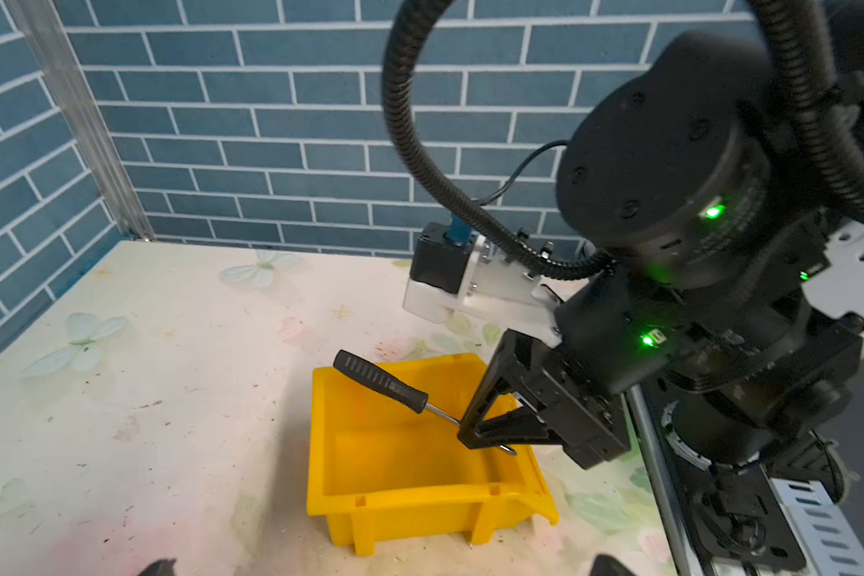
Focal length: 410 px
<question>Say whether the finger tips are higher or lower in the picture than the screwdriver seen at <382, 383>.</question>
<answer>lower</answer>
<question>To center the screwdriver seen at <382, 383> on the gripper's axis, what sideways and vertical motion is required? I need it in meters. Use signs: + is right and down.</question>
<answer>(0.004, 0.080)</answer>
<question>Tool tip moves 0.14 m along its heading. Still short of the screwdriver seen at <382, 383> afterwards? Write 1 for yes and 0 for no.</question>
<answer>1</answer>
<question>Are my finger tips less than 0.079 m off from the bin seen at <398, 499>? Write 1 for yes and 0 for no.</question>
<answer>0</answer>
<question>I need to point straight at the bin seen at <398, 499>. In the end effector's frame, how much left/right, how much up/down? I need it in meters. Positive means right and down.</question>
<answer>(0.013, 0.128)</answer>
